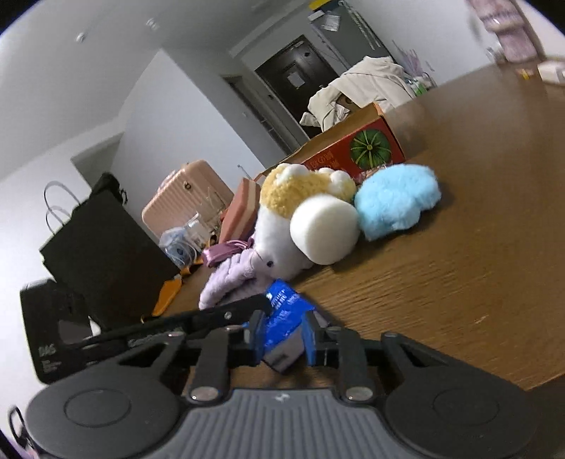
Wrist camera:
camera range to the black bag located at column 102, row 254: 0.522m
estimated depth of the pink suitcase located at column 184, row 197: 0.799m
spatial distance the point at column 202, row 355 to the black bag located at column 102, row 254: 0.604m
